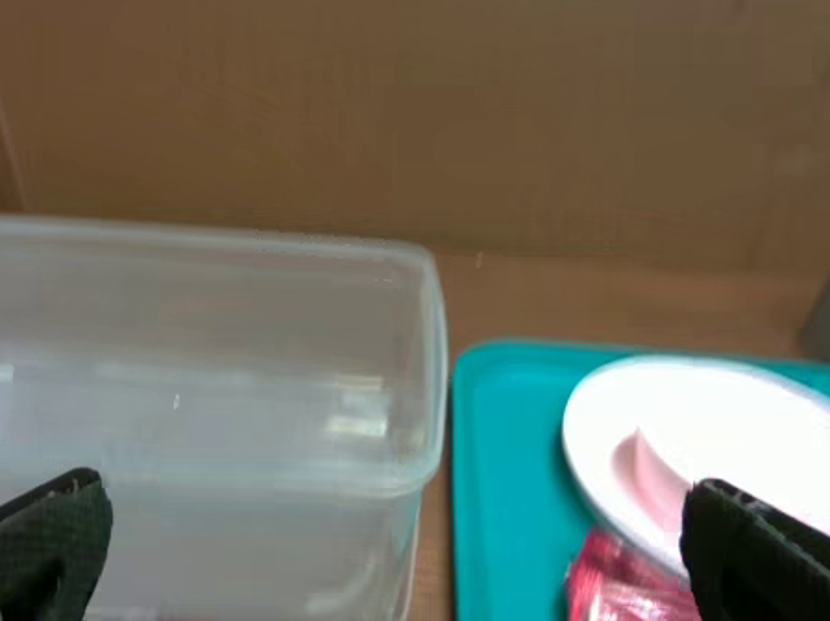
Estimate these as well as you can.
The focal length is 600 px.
- Wrist-cam up/down from the tool axis toward the red snack wrapper: down
- Wrist-cam up/down from the tool axis toward the teal tray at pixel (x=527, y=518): down
- axial distance tip to the red snack wrapper: 0.106 m
